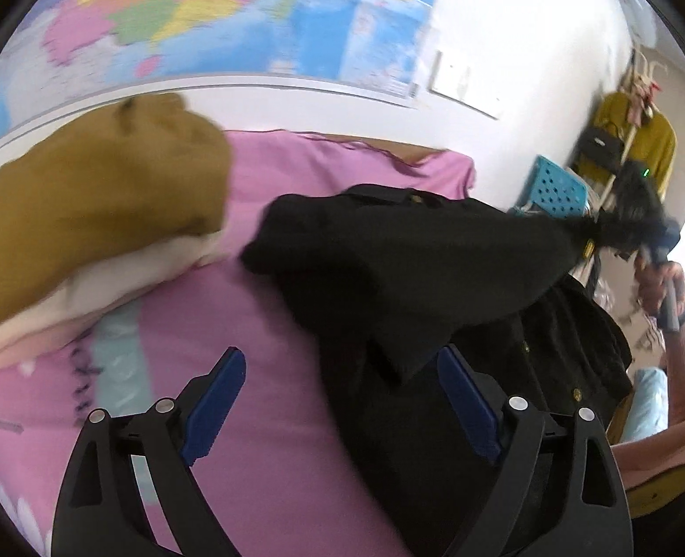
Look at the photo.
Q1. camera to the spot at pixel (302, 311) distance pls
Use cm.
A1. Close to 20.9 cm.

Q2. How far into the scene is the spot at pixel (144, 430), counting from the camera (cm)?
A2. The camera is 5.2 cm from the spot at pixel (144, 430).

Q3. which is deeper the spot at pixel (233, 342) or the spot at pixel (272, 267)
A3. It's the spot at pixel (272, 267).

